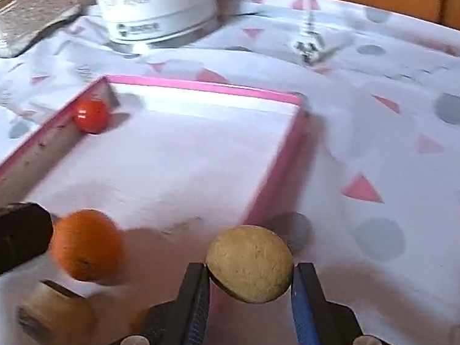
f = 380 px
Operator: To get the woven tissue box at (24, 9) out of the picture by the shortest sideways route, do I slide it right or left?
Robot: left
Operator: Using clock directions with 12 straight ahead, is the woven tissue box at (24, 9) nearer 9 o'clock or 3 o'clock for someone in front of the camera facing it?
Robot: 3 o'clock
